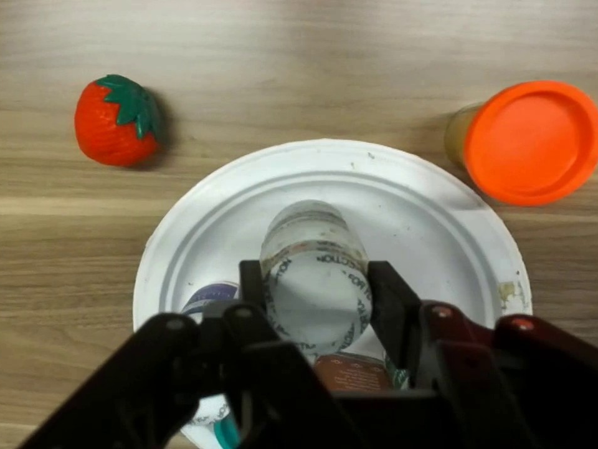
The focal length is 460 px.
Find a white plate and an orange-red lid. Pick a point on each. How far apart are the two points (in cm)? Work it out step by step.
White plate: pixel (426, 225), depth ≈ 24.0 cm
Orange-red lid: pixel (534, 144), depth ≈ 19.0 cm
Offset in the image plane ≈ 4.1 cm
Depth offset = 24.0 − 19.0 = 5.0 cm
Straight-line distance = √(offset in the image plane² + depth offset²) = √(4.1² + 5.0²) = 6.5 cm
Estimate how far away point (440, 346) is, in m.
0.10
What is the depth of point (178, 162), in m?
0.26
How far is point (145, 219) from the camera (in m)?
0.28
